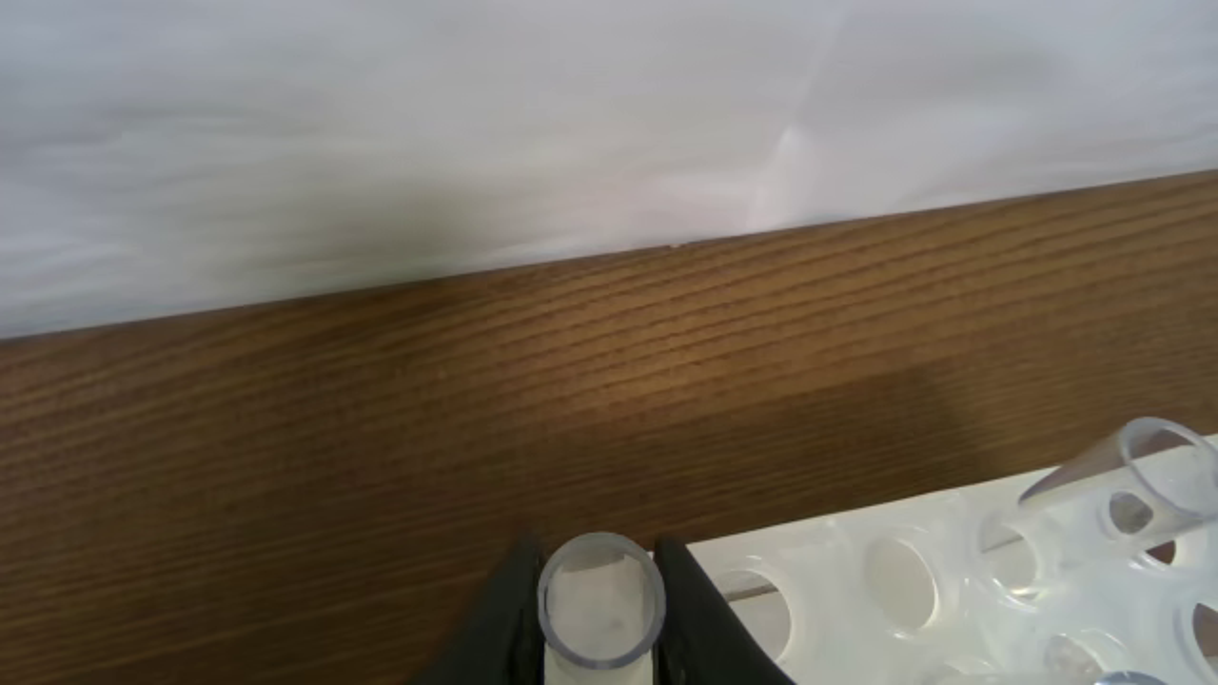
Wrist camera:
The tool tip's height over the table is 11 cm.
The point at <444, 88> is 9 cm above the table.
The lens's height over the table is 21 cm.
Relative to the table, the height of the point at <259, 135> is 8 cm.
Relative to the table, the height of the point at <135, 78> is 10 cm.
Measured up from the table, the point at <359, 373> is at 0 cm.
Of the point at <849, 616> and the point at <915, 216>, the point at <915, 216> is lower.
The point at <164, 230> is 4 cm above the table.
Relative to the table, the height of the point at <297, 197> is 5 cm.
